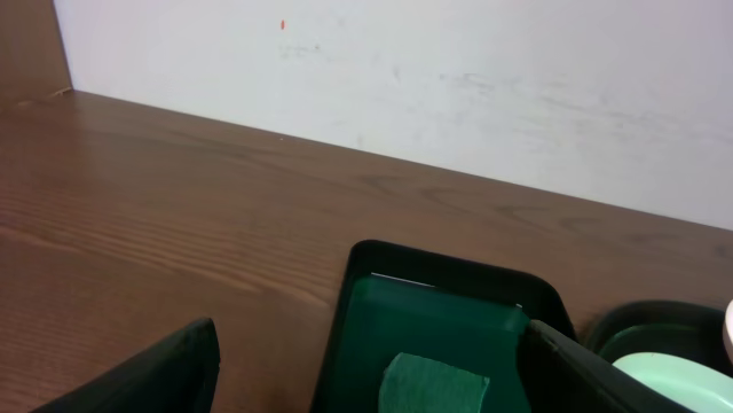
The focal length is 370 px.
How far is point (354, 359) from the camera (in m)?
0.28
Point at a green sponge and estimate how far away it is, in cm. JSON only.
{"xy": [426, 386], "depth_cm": 23.7}
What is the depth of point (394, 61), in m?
0.53
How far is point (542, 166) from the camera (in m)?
0.58
